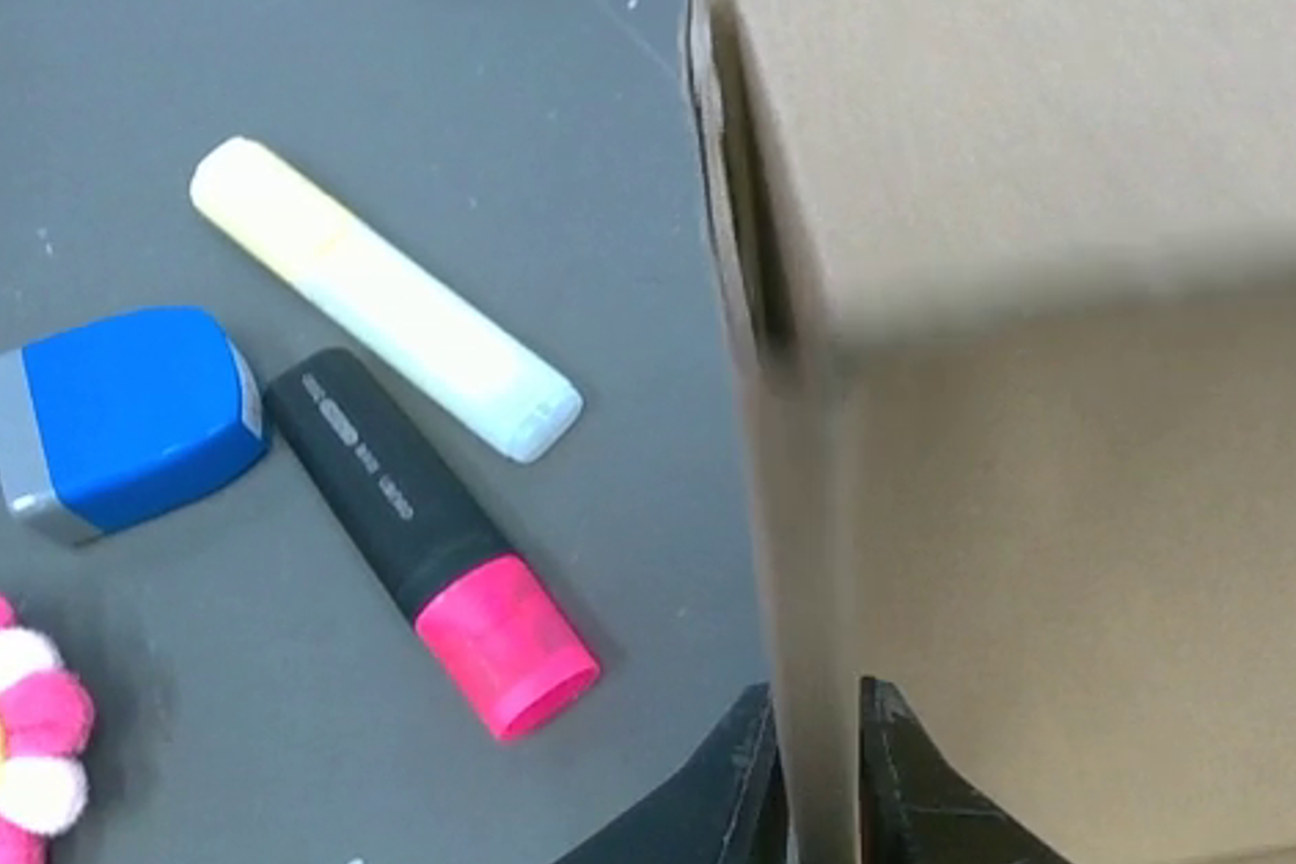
[INFO] farther item, the pink-and-white plush flower at (6, 719) vs the brown corrugated cardboard box at (1157, 447): The pink-and-white plush flower
[INFO] the pink cap at (518, 664) aperture needed: 26 millimeters
[INFO] range to the blue eraser at (122, 419): 236 millimeters
